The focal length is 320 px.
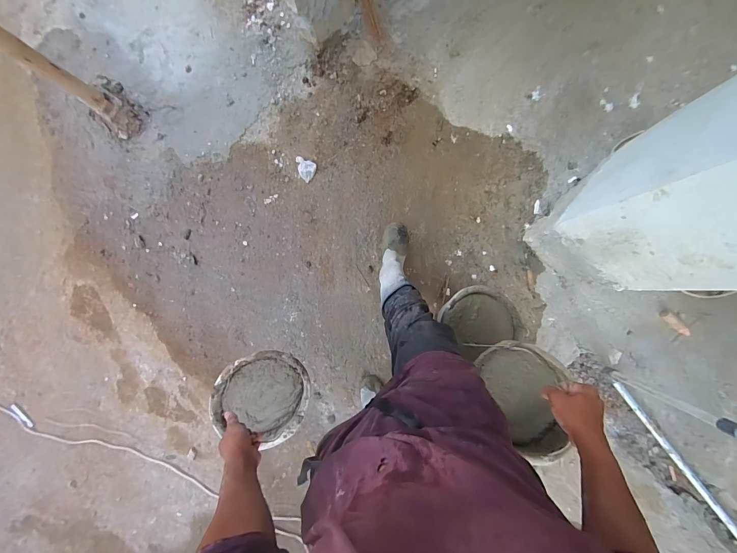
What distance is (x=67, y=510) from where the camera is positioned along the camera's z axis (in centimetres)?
133.3

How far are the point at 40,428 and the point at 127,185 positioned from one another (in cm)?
108.4

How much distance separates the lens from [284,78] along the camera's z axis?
139.6 cm

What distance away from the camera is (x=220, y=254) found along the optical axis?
1.387 metres

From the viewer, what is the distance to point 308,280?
1.356m

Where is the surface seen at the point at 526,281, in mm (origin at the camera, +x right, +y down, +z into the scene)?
(642, 20, 1303)

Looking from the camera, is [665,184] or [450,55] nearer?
[665,184]

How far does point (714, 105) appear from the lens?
69.3cm

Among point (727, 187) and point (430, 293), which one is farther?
point (430, 293)

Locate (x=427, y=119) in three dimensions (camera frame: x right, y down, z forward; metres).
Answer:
(0.251, -0.664, 1.355)

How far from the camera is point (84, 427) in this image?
4.437 ft

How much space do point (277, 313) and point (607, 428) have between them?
4.674 ft

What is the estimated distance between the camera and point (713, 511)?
1.184 m

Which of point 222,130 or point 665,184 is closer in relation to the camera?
point 665,184

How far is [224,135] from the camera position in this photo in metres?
1.411

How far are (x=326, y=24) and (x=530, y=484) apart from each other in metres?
1.610

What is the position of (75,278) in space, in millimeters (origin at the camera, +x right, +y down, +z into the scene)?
(-1308, 11, 1429)

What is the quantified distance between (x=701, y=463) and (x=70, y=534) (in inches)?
100.29

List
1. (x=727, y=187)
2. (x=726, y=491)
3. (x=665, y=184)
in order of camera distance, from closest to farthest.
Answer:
1. (x=727, y=187)
2. (x=665, y=184)
3. (x=726, y=491)

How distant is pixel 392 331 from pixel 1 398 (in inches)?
71.68

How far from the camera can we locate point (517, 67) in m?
1.315

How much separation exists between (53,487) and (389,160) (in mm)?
1981

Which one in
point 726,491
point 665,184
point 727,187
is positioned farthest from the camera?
point 726,491
